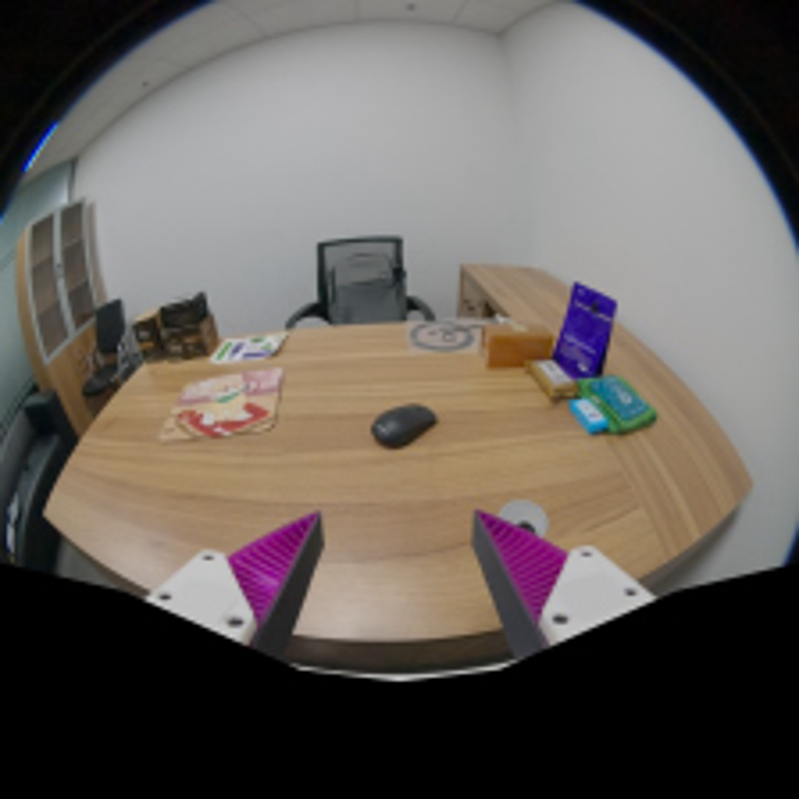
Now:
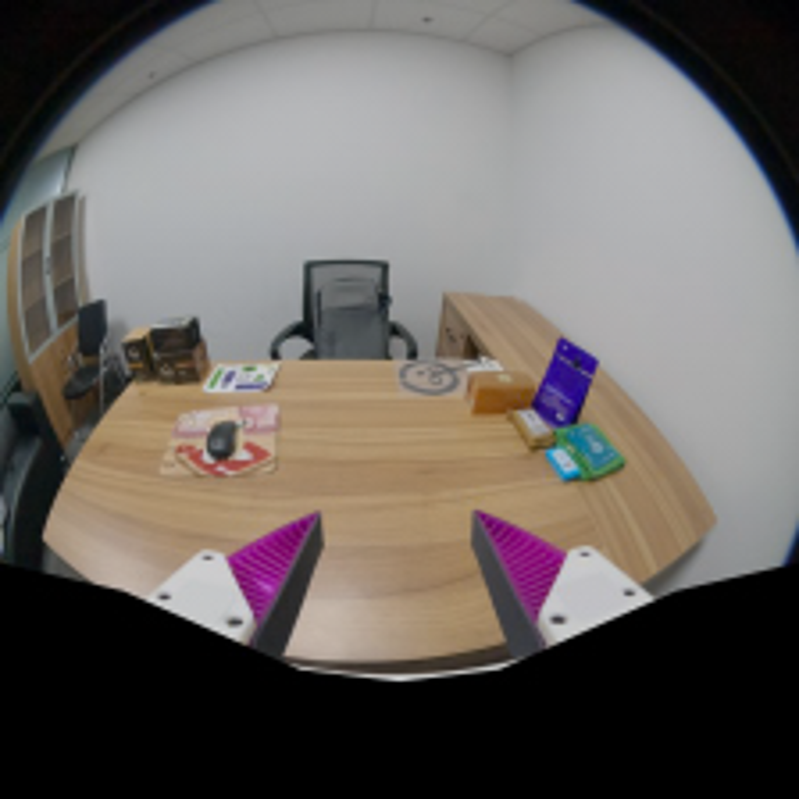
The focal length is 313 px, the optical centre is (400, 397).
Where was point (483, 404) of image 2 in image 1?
[498, 357]
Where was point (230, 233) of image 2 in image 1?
[241, 223]
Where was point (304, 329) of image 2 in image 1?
[320, 308]
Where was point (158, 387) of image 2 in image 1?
[168, 364]
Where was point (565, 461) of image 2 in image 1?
[590, 412]
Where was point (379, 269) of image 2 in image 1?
[393, 244]
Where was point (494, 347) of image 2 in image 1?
[511, 309]
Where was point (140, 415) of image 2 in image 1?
[148, 390]
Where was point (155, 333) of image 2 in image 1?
[163, 311]
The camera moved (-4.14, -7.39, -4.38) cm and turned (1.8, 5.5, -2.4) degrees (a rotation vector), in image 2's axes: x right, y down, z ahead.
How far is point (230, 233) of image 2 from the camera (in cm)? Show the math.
Match in image 1: (241, 223)
Lens distortion: too large to triangulate
Depth by eye ≈ 149.7 cm
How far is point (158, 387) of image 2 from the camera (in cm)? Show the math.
Match in image 1: (168, 364)
Lens distortion: too large to triangulate
Depth by eye ≈ 68.8 cm
